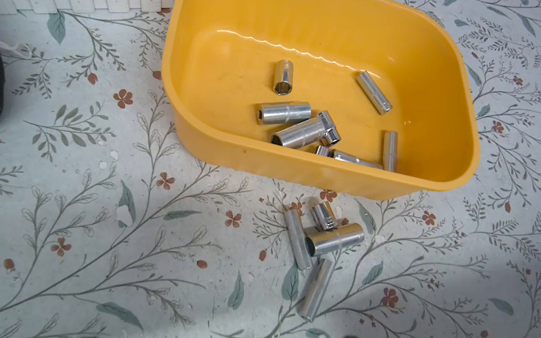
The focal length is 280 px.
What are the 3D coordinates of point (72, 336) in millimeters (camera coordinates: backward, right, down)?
(-154, -129, 103)

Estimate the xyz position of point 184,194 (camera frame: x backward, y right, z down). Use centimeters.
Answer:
(-21.5, -7.0, 2.0)

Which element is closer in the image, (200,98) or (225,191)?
(225,191)

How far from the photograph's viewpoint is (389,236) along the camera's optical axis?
263mm

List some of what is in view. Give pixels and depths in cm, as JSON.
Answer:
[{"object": "desktop", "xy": [21, 251], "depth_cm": 16.1}, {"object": "storage box", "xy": [235, 8], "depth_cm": 27.0}]

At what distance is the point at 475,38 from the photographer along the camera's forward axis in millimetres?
419

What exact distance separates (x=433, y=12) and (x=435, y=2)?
0.060 ft

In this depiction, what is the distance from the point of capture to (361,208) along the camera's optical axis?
263 millimetres

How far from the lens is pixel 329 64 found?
31.1 cm

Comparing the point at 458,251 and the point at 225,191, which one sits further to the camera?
the point at 458,251

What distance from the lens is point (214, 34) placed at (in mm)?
279

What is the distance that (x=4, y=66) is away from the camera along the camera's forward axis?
0.665 feet

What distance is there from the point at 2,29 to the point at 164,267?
0.774 ft

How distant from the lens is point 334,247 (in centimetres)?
23.2

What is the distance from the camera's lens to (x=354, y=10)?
278 mm

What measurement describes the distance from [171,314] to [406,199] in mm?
232

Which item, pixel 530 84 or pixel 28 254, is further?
pixel 530 84
